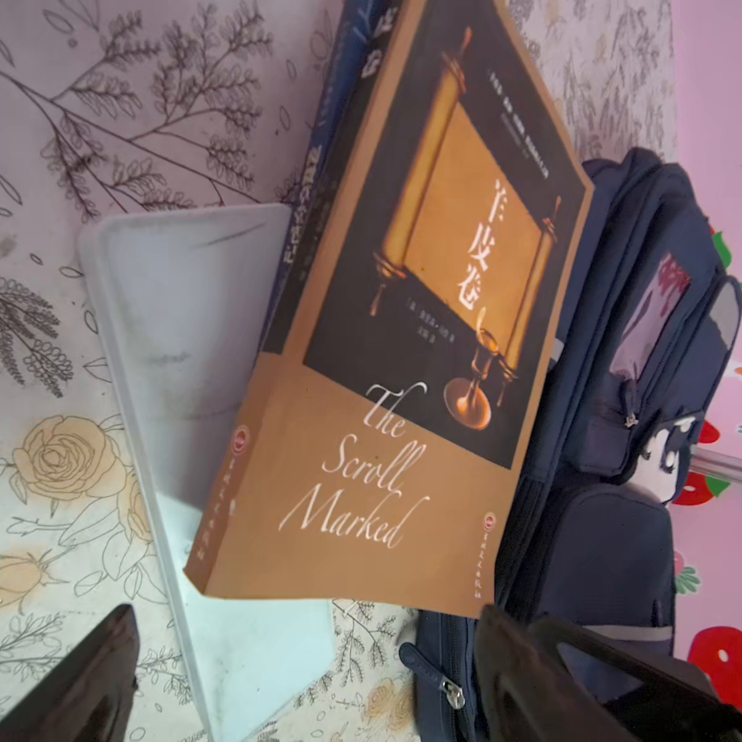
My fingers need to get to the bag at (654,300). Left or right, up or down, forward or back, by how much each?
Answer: 229mm to the right, 15mm up, 202mm forward
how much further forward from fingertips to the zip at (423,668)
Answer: 105mm
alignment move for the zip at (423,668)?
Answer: 77mm to the right, 190mm down
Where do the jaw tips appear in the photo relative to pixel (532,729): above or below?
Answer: above
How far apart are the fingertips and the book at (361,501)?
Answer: 55mm
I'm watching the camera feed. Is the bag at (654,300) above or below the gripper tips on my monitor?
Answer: above
